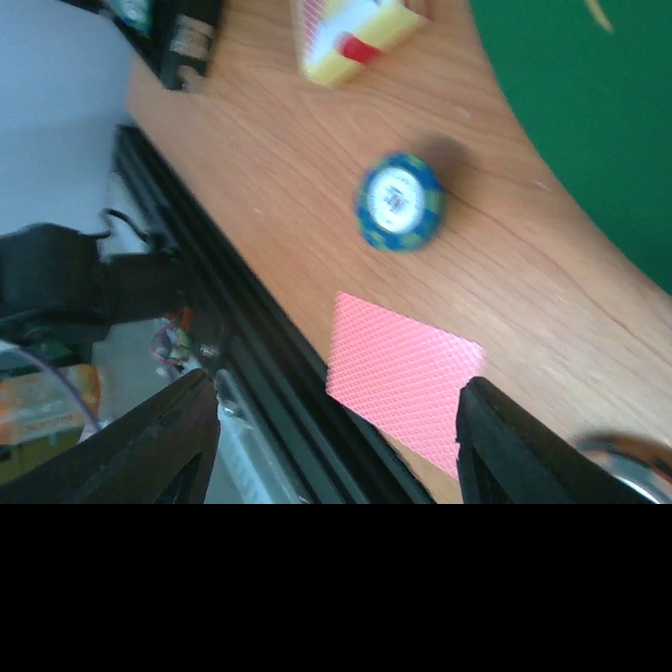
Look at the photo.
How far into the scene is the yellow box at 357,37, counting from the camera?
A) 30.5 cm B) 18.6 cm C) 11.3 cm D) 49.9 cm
B) 18.6 cm
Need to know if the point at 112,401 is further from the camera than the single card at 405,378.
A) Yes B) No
A) Yes
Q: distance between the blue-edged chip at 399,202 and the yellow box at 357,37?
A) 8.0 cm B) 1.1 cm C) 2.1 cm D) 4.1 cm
A) 8.0 cm
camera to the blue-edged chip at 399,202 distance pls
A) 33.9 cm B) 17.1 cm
B) 17.1 cm
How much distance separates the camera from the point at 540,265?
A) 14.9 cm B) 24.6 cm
A) 14.9 cm
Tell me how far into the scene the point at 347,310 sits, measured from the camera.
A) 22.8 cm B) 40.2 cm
A) 22.8 cm
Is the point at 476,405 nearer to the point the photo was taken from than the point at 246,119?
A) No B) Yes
B) Yes
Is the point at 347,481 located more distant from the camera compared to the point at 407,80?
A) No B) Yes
B) Yes
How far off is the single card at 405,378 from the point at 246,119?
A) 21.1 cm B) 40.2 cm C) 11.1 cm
A) 21.1 cm
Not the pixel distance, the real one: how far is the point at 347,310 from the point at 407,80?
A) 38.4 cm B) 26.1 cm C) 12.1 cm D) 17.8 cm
C) 12.1 cm
